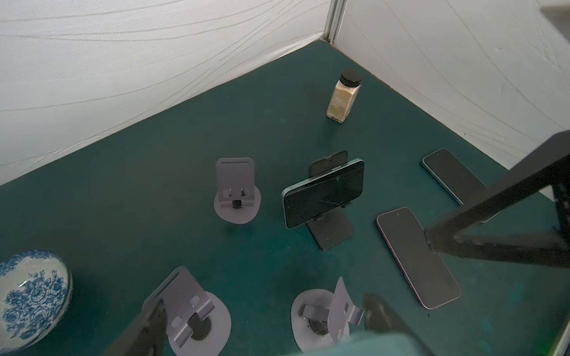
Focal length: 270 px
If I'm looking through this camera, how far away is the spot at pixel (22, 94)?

Around 38.4 centimetres.

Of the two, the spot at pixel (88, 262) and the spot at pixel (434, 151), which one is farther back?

The spot at pixel (434, 151).

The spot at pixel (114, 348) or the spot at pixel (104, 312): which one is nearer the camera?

The spot at pixel (114, 348).

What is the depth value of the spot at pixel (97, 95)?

Around 46.6 centimetres.

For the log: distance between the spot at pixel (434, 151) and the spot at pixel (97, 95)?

Around 68.5 centimetres.

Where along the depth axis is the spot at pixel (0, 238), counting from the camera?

Around 40.1 centimetres.

